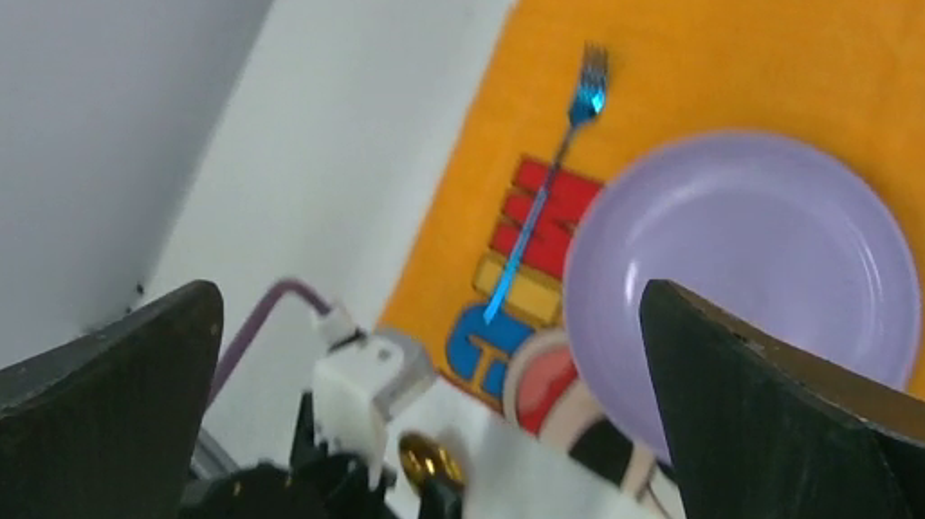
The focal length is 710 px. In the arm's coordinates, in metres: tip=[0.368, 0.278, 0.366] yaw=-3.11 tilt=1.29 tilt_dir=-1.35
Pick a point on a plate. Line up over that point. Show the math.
Plate: pixel (754, 218)
Spot straight below the gripper: (743, 399)
Gap right in the image ≈ 0.022 m
Gap up in the image ≈ 0.104 m
Image right, in the arm's axes = (cos(yaw), sin(yaw)) = (cos(-3.11), sin(-3.11)) = (-1.000, -0.032)
Image up, in the arm's axes = (-sin(yaw), cos(yaw)) = (0.032, -1.000)
Move = gap right · image right + gap up · image up = 0.022 · (-1.000, -0.032) + 0.104 · (0.032, -1.000) = (-0.019, -0.105) m
Goal = tip + move = (0.368, 0.278) + (-0.019, -0.105) = (0.349, 0.173) m
Length of the move = √((-0.019)² + (-0.105)²) = 0.107 m
Lined up before moving (within 0.02 m)? 0.107 ≥ 0.02, so no
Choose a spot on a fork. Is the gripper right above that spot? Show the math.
Fork: pixel (588, 100)
Spot straight below the gripper: (743, 399)
Gap right in the image ≈ -0.075 m
Gap up in the image ≈ 0.212 m
Image right, in the arm's axes = (cos(yaw), sin(yaw)) = (cos(-3.11), sin(-3.11)) = (-1.000, -0.032)
Image up, in the arm's axes = (-sin(yaw), cos(yaw)) = (0.032, -1.000)
Move = gap right · image right + gap up · image up = -0.075 · (-1.000, -0.032) + 0.212 · (0.032, -1.000) = (0.082, -0.210) m
Goal = tip + move = (0.368, 0.278) + (0.082, -0.210) = (0.450, 0.068) m
Length of the move = √(0.082² + (-0.210)²) = 0.225 m
Lined up (within 0.02 m)? 0.225 ≥ 0.02, so no
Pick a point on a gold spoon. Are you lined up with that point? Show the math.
Gold spoon: pixel (424, 460)
Spot straight below the gripper: (743, 399)
Gap right in the image ≈ -0.218 m
Gap up in the image ≈ -0.033 m
Image right, in the arm's axes = (cos(yaw), sin(yaw)) = (cos(-3.11), sin(-3.11)) = (-1.000, -0.032)
Image up, in the arm's axes = (-sin(yaw), cos(yaw)) = (0.032, -1.000)
Move = gap right · image right + gap up · image up = -0.218 · (-1.000, -0.032) + (-0.033) · (0.032, -1.000) = (0.217, 0.040) m
Goal = tip + move = (0.368, 0.278) + (0.217, 0.040) = (0.585, 0.318) m
Length of the move = √(0.217² + 0.040²) = 0.221 m
Lined up (within 0.02 m)? 0.221 ≥ 0.02, so no
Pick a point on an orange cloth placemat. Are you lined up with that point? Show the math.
Orange cloth placemat: pixel (841, 15)
Spot straight below the gripper: (743, 399)
Gap right in the image ≈ 0.092 m
Gap up in the image ≈ 0.223 m
Image right, in the arm's axes = (cos(yaw), sin(yaw)) = (cos(-3.11), sin(-3.11)) = (-1.000, -0.032)
Image up, in the arm's axes = (-sin(yaw), cos(yaw)) = (0.032, -1.000)
Move = gap right · image right + gap up · image up = 0.092 · (-1.000, -0.032) + 0.223 · (0.032, -1.000) = (-0.085, -0.226) m
Goal = tip + move = (0.368, 0.278) + (-0.085, -0.226) = (0.283, 0.052) m
Length of the move = √((-0.085)² + (-0.226)²) = 0.241 m
Lined up (within 0.02 m)? 0.241 ≥ 0.02, so no
